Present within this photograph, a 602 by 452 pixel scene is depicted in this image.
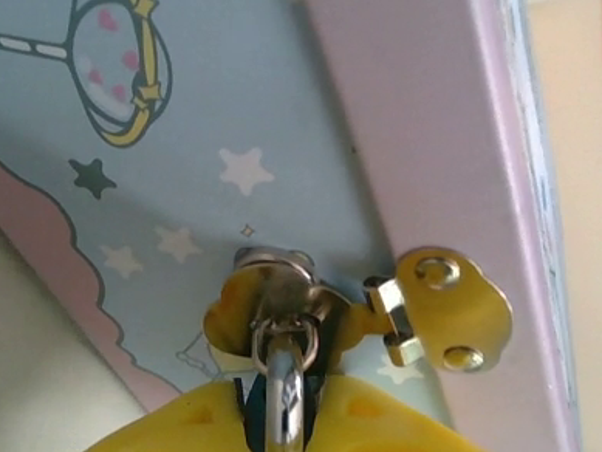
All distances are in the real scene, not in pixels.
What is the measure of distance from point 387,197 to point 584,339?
0.621 meters

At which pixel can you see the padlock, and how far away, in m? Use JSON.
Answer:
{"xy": [285, 355], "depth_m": 0.081}

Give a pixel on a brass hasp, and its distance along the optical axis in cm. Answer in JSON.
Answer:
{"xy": [444, 313], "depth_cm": 8.3}

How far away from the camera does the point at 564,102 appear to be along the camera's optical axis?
0.671 meters

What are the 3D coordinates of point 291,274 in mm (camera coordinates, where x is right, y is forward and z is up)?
(-1, 81, -6)

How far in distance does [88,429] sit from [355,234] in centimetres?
7.0

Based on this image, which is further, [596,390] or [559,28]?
[559,28]

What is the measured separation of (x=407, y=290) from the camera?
0.268 feet

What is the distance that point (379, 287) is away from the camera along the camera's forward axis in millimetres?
80

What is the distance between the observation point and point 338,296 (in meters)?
0.083

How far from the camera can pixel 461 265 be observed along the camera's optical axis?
0.078 metres

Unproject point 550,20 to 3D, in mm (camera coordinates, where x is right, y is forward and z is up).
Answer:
(284, 694, 235)

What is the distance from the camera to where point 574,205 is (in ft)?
2.123

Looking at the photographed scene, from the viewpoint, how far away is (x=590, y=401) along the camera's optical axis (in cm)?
60.9

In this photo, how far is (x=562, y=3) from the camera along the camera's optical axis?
692mm

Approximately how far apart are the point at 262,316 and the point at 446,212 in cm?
2.9
